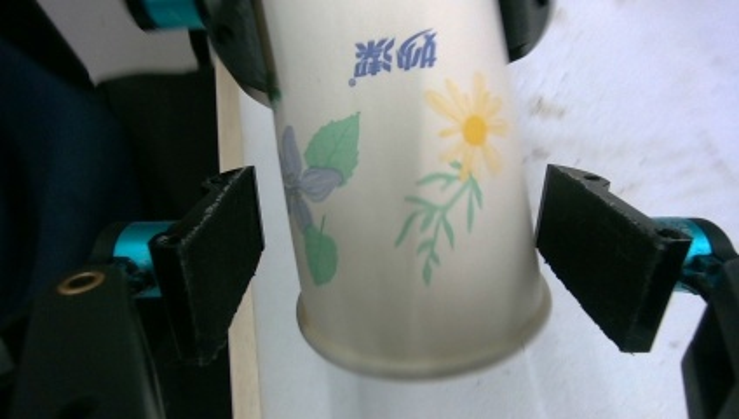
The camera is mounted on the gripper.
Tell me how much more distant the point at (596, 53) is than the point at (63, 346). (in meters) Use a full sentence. The front-to-back separation from the point at (63, 346) back to the point at (596, 53) is 0.185 m.
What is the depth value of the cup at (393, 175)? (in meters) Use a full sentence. The cup at (393, 175) has a depth from the camera of 0.092 m.
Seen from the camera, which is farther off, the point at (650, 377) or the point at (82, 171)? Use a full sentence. Seen from the camera, of the point at (650, 377) and the point at (82, 171) the further one is the point at (82, 171).
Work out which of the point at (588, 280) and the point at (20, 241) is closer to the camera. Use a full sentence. In the comparison between the point at (588, 280) and the point at (20, 241), the closer to the camera is the point at (588, 280).
